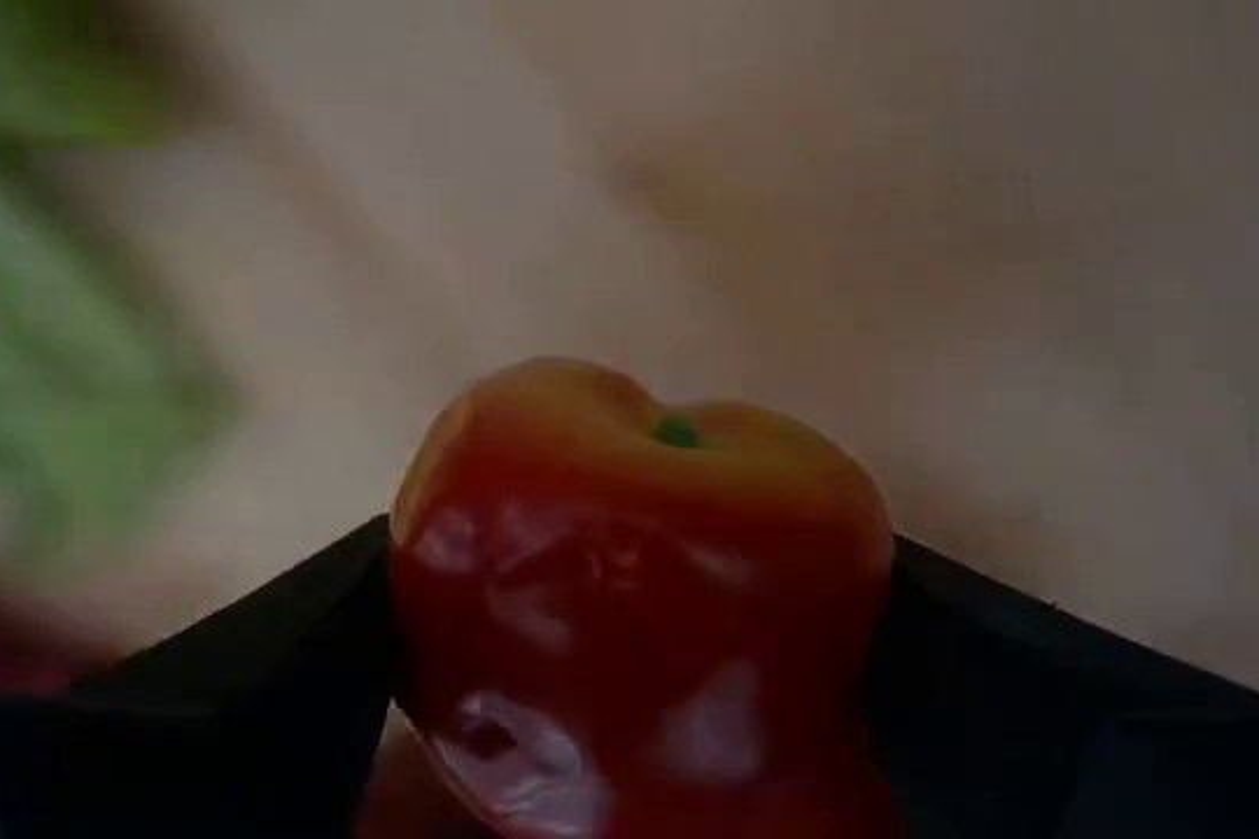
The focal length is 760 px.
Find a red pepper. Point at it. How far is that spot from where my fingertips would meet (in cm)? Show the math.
Where the fingertips would meet: at (630, 559), depth ~ 11.0 cm
Red pepper: at (639, 567), depth ~ 7.6 cm
Ahead = object depth - fingertip depth = 7.6 - 11.0 = -3.4 cm
Right of the fingertips ~ -0.2 cm
Down from the fingertips ~ -0.5 cm
Distance = sqrt(ahead**2 + right**2 + down**2) = sqrt((-3.4)**2 + (-0.2)**2 + (-0.5)**2) = 3.4 cm
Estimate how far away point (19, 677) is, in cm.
23.7
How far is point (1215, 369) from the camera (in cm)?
12.8
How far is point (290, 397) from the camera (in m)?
0.181
